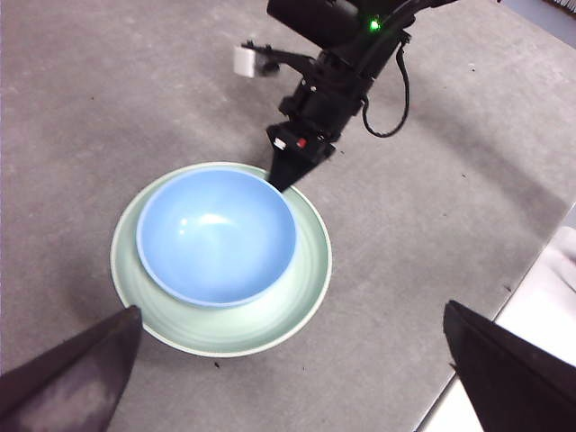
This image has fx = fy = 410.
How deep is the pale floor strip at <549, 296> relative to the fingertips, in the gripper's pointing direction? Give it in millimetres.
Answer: 289mm
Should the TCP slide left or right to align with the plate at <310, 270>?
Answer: right
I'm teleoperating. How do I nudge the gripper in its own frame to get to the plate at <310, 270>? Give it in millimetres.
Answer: right 14mm, down 115mm, forward 244mm
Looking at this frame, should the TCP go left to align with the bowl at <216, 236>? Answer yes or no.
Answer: yes
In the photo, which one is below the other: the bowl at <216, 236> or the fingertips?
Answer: the fingertips
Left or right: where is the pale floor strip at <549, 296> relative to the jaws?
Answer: right
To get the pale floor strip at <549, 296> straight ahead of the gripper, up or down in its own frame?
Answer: down
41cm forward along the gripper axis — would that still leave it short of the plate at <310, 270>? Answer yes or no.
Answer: no
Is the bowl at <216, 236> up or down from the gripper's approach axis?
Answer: down
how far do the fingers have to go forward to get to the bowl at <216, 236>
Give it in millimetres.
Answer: 279mm
